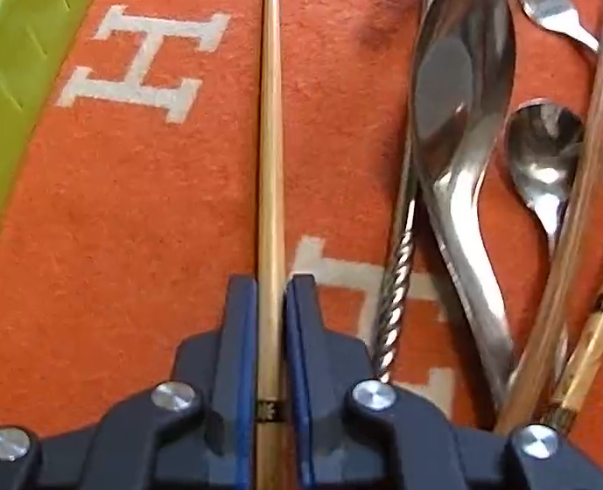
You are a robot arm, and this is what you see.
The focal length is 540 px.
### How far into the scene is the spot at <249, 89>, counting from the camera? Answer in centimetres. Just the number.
15.5

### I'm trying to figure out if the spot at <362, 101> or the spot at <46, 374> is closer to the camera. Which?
spot at <46, 374>

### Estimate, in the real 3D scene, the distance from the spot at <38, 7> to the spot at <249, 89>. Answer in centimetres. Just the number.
7.1

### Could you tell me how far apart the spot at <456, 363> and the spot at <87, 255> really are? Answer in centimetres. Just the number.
10.1

